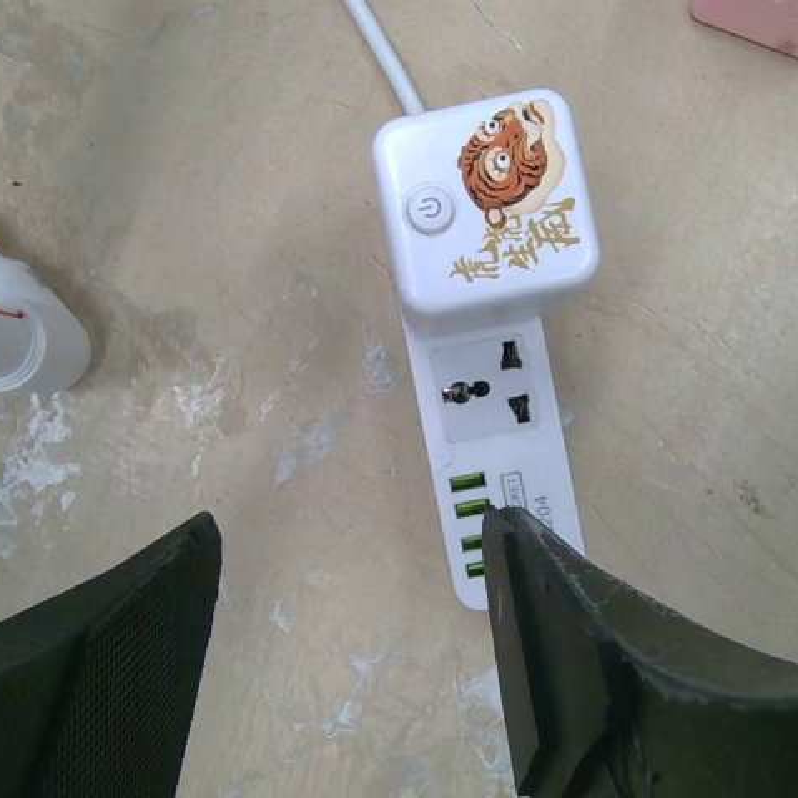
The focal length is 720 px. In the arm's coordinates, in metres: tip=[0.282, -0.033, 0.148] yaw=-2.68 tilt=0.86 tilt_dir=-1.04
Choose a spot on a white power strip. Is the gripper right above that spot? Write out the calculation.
White power strip: at (484, 198)
Where the gripper would land: (403, 472)
Offset right in the image ≈ 0.027 m
Offset up in the image ≈ 0.081 m
Image right, in the arm's axes = (cos(yaw), sin(yaw)) = (cos(-2.68), sin(-2.68)) = (-0.895, -0.445)
Image up, in the arm's axes = (-sin(yaw), cos(yaw)) = (0.445, -0.895)
Move = offset right × image right + offset up × image up = 0.027 × (-0.895, -0.445) + 0.081 × (0.445, -0.895) = (0.012, -0.085) m
Goal = tip + move = (0.282, -0.033) + (0.012, -0.085) = (0.294, -0.118) m
Distance to move = √(0.012² + (-0.085)²) = 0.086 m
Lined up (within 0.02 m)? 0.086 ≥ 0.02, so no
